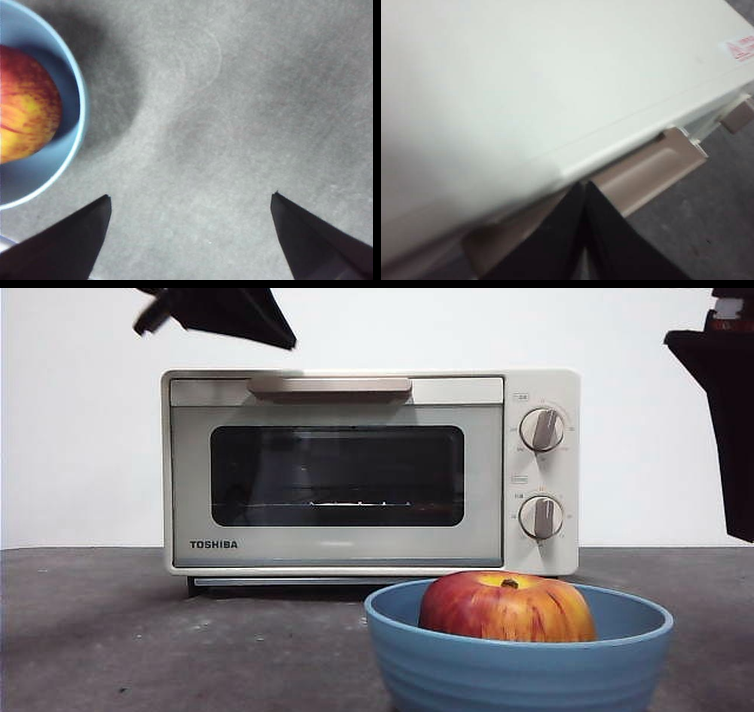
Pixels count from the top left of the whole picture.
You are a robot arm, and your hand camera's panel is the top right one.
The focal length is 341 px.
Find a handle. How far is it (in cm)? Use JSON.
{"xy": [654, 172], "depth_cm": 18.2}
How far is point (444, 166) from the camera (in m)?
0.138
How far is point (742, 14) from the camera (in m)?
0.810
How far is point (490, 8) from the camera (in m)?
0.203
